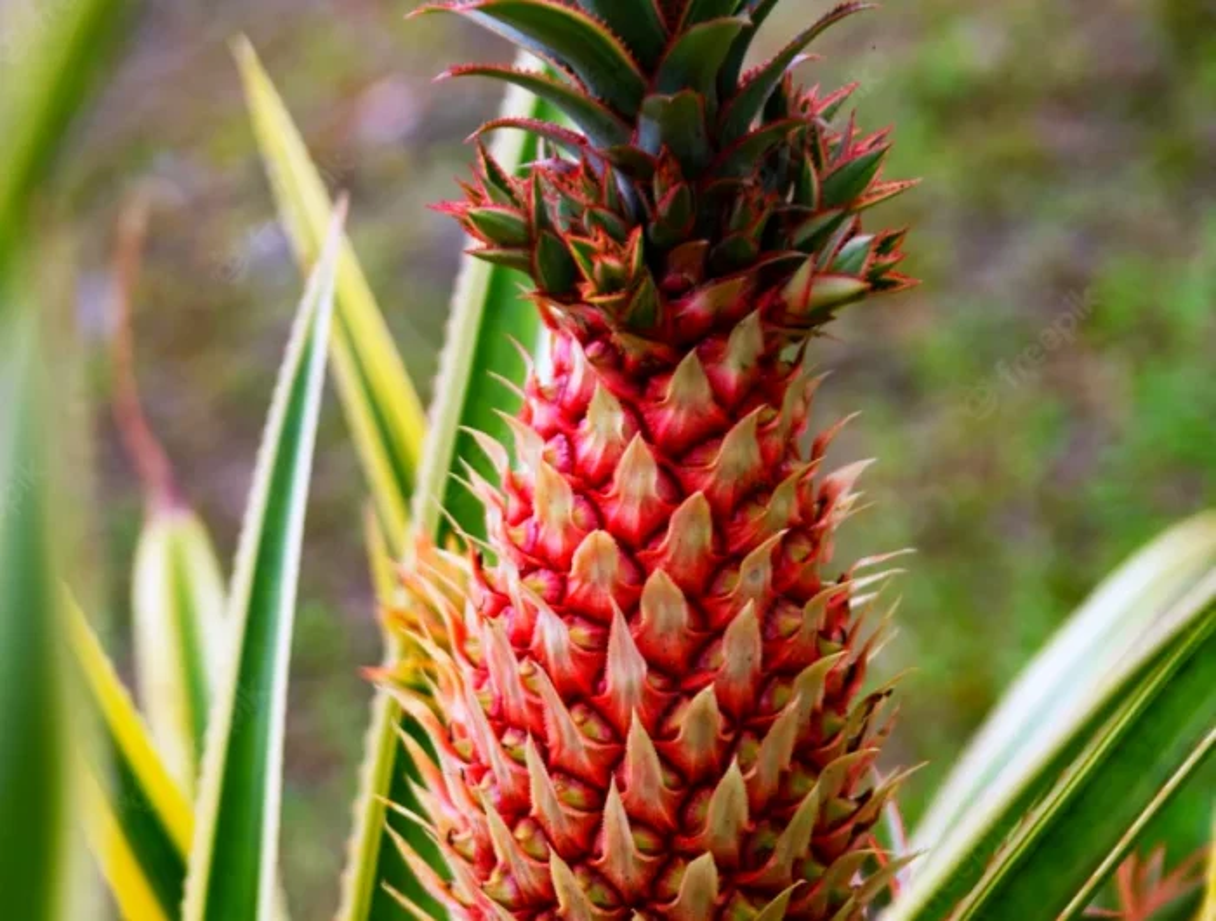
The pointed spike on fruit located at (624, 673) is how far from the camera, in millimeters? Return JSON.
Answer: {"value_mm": 392}
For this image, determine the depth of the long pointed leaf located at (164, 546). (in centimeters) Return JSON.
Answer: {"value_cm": 56.3}
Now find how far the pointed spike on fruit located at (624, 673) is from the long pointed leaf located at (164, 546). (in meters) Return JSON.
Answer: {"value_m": 0.221}
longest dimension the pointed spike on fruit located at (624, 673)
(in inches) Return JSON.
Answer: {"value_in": 1.1}
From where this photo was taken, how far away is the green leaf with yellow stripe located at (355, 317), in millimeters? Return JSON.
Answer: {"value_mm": 511}
